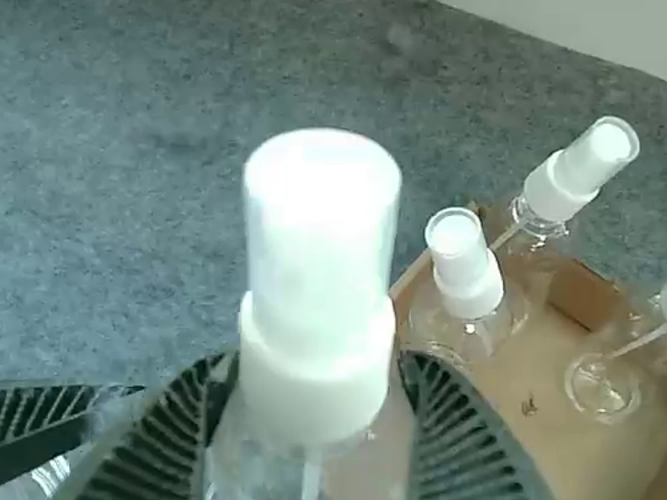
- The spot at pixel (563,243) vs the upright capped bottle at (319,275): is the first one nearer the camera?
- No
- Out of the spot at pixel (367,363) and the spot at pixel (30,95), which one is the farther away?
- The spot at pixel (30,95) is deeper.
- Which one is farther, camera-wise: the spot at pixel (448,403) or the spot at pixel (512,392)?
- The spot at pixel (512,392) lies farther out.
